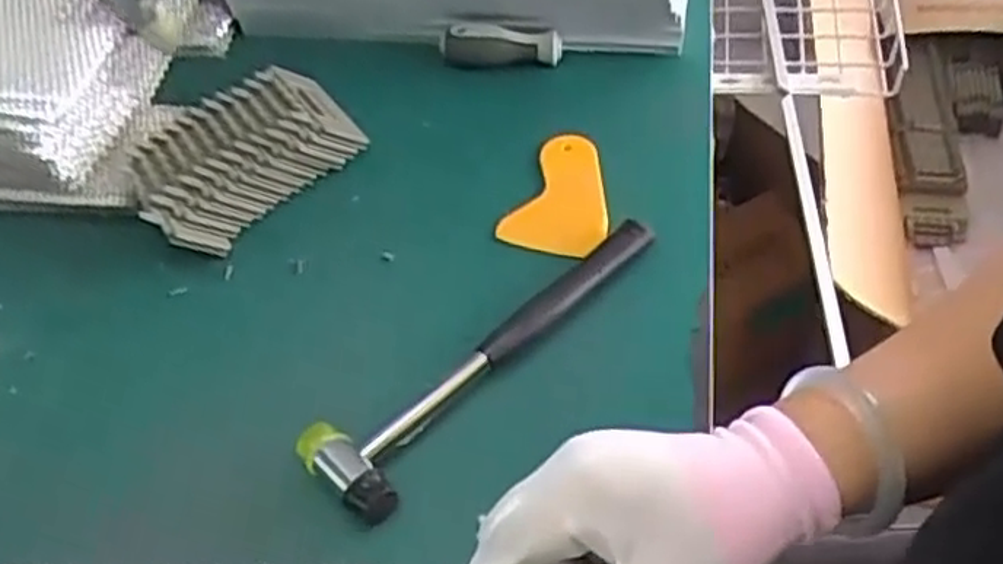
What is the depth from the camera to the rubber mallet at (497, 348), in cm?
54.6
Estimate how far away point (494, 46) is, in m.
0.683
